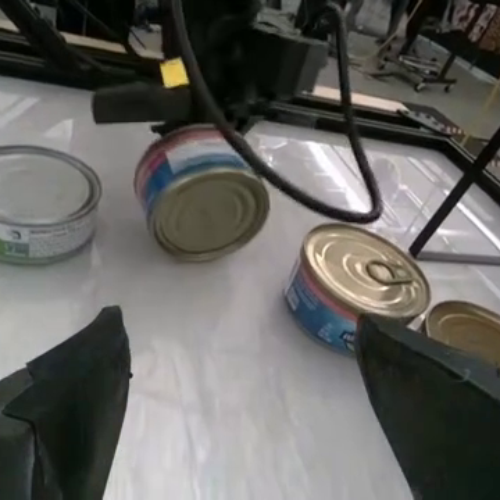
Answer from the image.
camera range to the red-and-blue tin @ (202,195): 27.1 centimetres
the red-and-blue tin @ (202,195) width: 7.3 centimetres
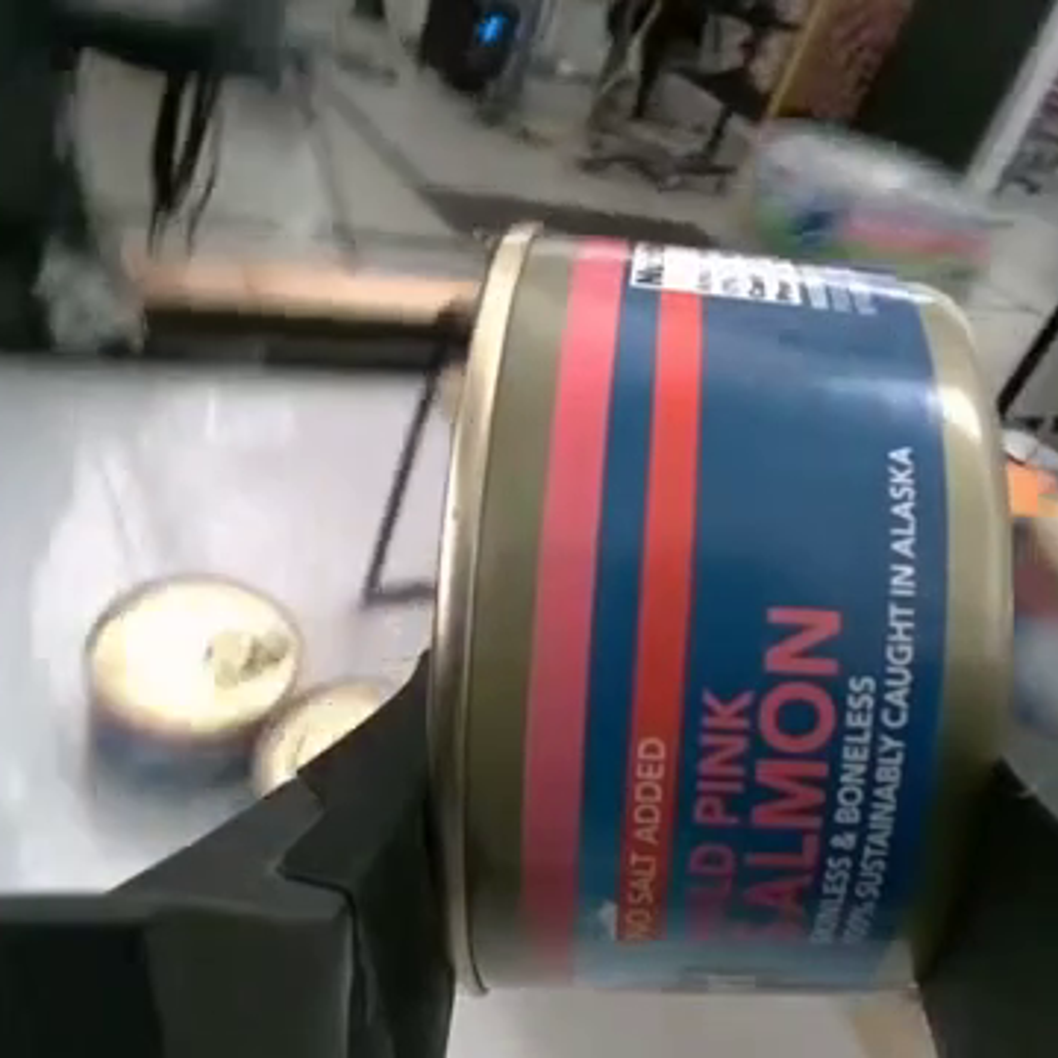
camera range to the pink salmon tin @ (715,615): 7.6 centimetres
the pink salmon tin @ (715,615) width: 4.7 centimetres
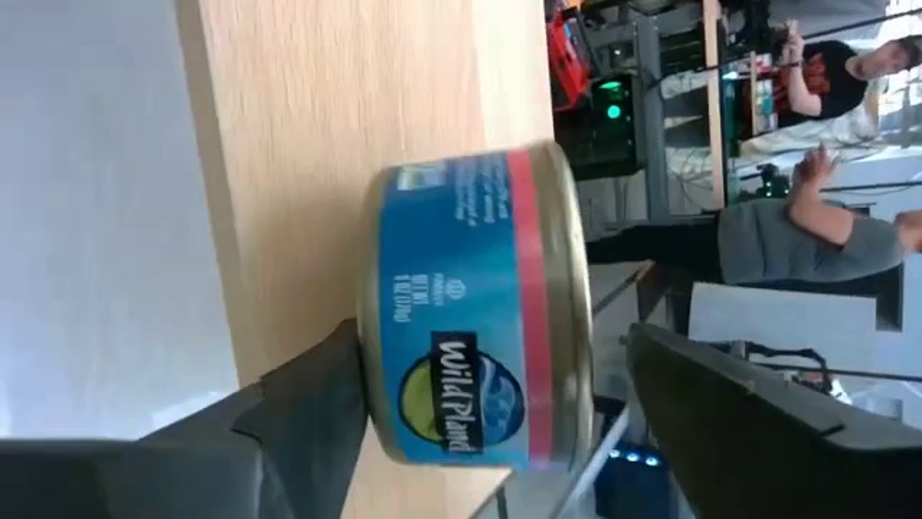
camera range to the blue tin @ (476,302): 9.0 centimetres
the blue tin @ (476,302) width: 4.6 centimetres
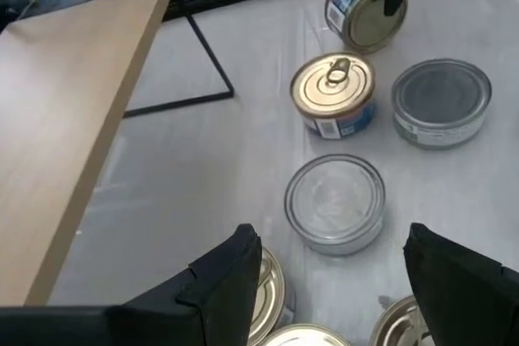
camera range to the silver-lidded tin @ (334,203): 27.3 centimetres
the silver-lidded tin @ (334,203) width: 8.2 centimetres
